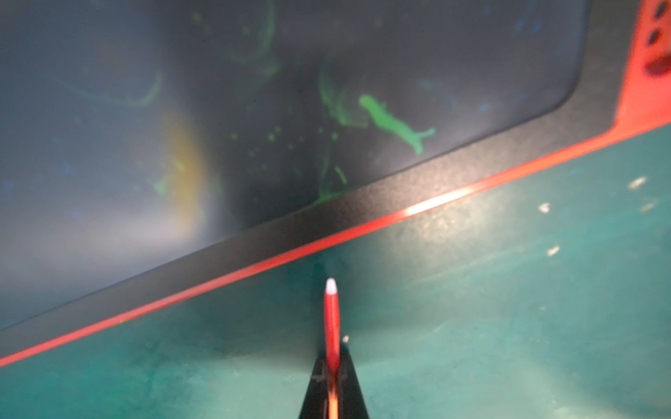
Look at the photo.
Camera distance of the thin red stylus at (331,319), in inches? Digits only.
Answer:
3
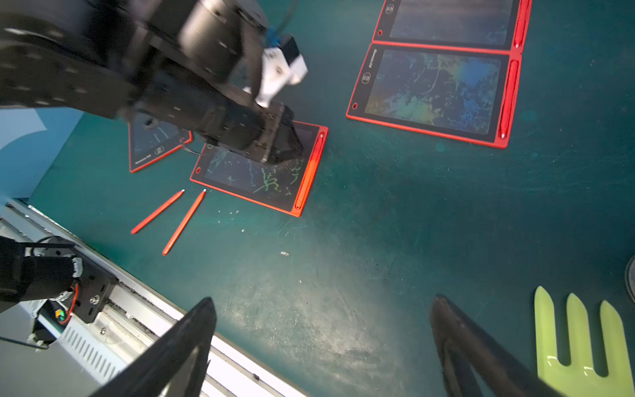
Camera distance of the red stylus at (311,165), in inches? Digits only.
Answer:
14
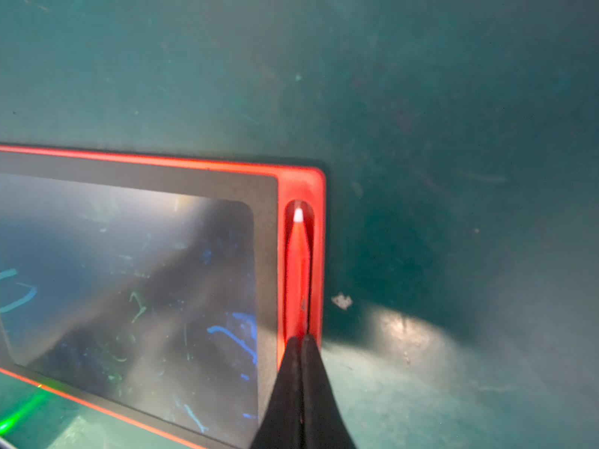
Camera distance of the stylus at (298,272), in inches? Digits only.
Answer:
3
